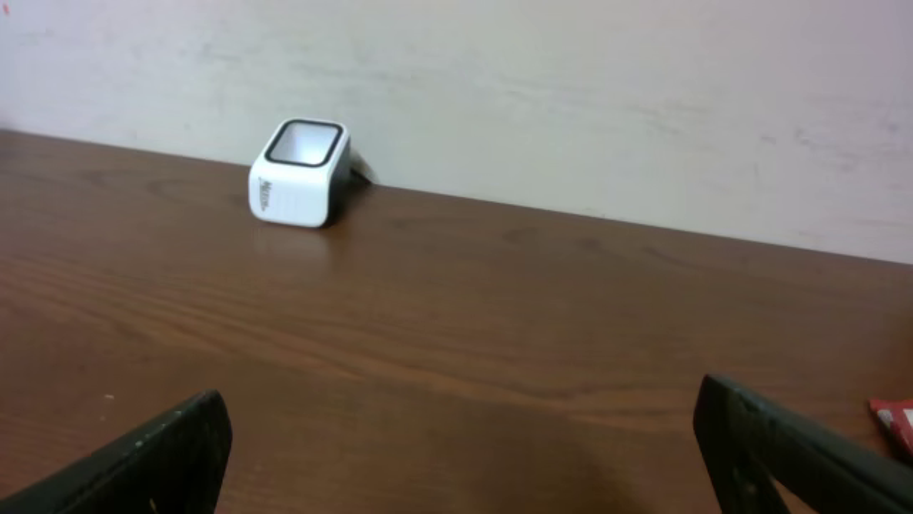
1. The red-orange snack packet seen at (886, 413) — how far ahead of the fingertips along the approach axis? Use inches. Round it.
Still 7 in.
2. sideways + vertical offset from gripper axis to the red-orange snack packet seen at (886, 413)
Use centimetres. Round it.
The gripper should go 32 cm right and 17 cm down.
